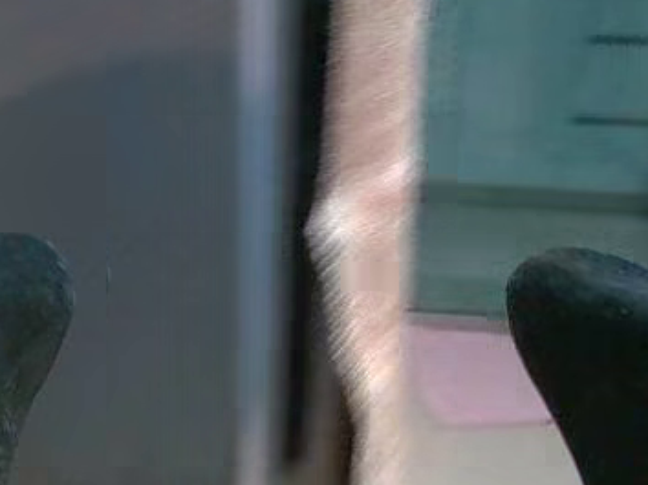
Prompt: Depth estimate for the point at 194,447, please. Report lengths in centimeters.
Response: 26.4

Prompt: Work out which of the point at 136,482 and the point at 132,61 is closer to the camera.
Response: point at 132,61

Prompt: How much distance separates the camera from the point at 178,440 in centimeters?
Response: 26.3

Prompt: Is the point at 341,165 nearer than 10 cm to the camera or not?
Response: no

